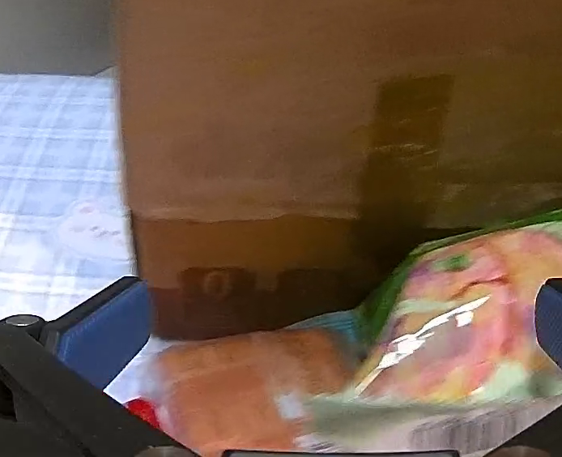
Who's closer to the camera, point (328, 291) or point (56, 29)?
Point (328, 291)
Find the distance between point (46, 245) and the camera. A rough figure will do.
35 cm
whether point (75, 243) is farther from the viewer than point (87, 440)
Yes
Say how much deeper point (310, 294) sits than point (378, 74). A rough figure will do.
7 cm
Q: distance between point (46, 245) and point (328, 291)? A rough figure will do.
18 cm
